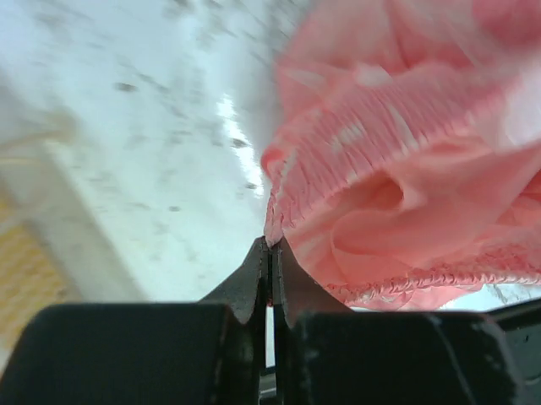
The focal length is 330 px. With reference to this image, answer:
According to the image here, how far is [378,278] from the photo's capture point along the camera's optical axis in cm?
21.8

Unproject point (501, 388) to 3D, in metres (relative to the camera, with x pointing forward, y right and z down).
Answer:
(0.029, 0.020, 0.017)

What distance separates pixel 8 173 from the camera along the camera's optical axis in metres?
0.25

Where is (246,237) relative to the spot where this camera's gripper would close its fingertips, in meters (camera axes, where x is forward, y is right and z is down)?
(0.122, -0.022, 0.009)

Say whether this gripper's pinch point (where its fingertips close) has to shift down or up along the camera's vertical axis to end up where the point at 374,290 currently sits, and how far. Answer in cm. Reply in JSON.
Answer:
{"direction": "down", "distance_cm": 3.8}

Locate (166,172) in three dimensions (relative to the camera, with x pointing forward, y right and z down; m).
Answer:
(0.251, -0.083, -0.024)

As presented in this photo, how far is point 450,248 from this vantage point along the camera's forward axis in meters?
0.22

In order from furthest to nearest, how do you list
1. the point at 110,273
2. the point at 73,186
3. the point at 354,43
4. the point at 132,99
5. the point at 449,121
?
the point at 110,273, the point at 73,186, the point at 132,99, the point at 354,43, the point at 449,121

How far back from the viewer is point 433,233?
22.2cm

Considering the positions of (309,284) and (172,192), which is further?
(172,192)

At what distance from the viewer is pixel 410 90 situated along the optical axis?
0.19 m

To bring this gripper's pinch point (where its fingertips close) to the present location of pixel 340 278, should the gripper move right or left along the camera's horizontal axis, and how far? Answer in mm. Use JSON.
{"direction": "right", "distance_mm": 44}

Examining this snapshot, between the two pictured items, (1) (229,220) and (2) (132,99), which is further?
(1) (229,220)

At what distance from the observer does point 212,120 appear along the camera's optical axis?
9.27 inches

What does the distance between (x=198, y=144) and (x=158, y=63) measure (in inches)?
2.35

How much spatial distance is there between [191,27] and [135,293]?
22.3 cm

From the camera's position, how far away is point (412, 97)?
0.622 feet

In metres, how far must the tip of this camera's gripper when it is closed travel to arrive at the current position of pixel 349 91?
0.11

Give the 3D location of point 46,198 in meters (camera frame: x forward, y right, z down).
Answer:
(0.262, -0.183, -0.004)

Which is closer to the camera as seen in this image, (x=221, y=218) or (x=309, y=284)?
(x=309, y=284)

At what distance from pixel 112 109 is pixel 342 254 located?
0.19 metres

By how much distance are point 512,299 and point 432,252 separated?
5.28 inches

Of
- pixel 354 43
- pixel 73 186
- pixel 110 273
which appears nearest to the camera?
pixel 354 43

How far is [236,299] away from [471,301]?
28.6cm

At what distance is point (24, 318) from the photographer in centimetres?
23.1

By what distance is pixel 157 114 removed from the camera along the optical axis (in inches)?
9.24

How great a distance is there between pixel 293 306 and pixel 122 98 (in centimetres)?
21.5
